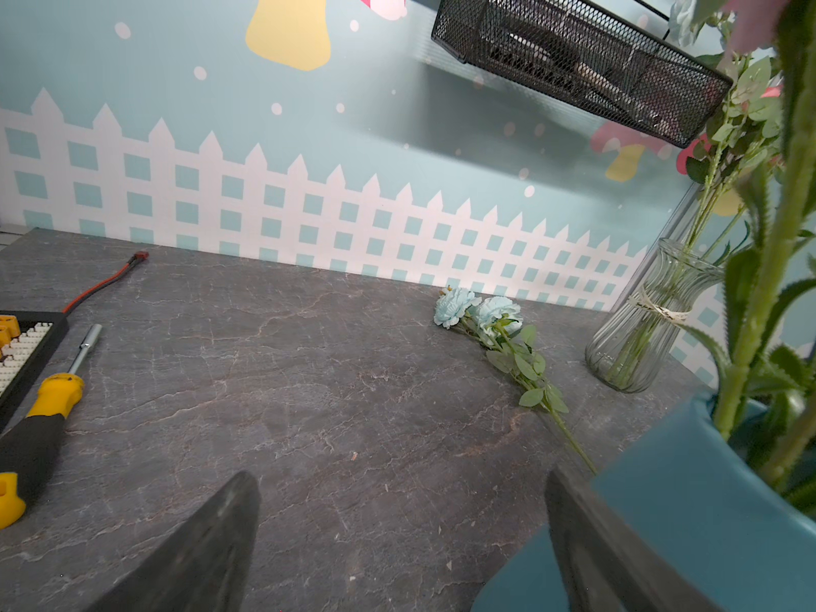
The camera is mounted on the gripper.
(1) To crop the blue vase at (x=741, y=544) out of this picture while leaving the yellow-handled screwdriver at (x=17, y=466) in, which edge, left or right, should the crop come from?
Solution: right
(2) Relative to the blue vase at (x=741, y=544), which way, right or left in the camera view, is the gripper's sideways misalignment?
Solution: left
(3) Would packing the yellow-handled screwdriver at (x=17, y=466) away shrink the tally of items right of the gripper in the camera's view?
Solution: no
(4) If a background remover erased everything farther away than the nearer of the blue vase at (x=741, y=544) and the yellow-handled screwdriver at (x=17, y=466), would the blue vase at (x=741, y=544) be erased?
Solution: no
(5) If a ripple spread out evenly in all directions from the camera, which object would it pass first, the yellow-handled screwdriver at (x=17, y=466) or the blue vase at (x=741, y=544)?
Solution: the blue vase
